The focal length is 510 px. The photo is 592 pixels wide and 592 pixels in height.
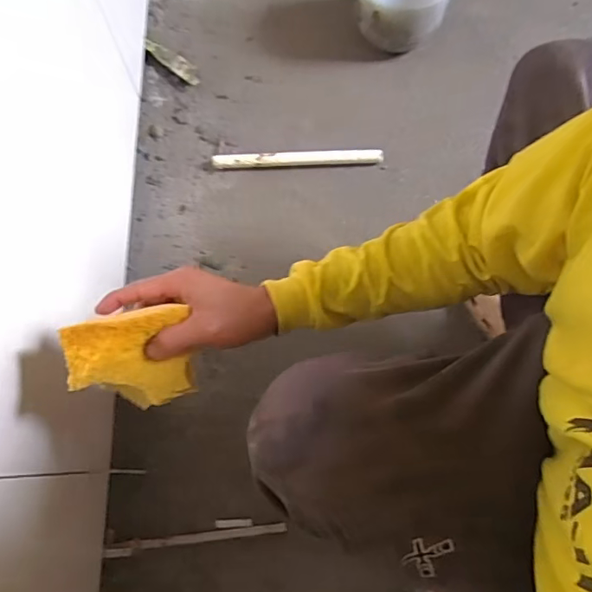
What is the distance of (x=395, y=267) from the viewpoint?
46.5 centimetres

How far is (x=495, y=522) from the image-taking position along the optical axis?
386mm

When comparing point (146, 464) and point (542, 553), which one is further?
point (146, 464)

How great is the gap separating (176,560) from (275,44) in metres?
0.845

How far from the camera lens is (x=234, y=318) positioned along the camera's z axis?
1.444 ft

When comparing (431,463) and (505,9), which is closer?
(431,463)

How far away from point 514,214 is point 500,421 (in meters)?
0.160

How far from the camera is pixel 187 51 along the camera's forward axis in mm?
892

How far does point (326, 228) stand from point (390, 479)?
21.24 inches

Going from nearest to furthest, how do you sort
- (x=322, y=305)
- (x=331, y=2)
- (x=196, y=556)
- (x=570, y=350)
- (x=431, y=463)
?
(x=570, y=350), (x=431, y=463), (x=322, y=305), (x=196, y=556), (x=331, y=2)

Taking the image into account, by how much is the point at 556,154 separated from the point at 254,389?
506mm

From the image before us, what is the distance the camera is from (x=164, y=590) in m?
0.637

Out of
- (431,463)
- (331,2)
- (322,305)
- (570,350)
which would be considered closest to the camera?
(570,350)

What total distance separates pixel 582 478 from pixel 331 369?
0.550ft

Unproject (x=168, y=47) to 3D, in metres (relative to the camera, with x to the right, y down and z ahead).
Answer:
(-0.220, -0.427, 0.896)

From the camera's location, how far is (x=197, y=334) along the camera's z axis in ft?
1.402

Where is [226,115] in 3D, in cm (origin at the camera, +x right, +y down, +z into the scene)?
(-11.9, -30.5, 87.9)

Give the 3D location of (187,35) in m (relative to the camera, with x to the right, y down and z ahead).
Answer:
(-0.189, -0.452, 0.905)

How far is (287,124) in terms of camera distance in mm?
881

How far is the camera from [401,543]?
14.62 inches

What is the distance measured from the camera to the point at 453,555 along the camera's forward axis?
0.377 metres

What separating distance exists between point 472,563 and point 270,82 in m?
0.795

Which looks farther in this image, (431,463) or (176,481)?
(176,481)
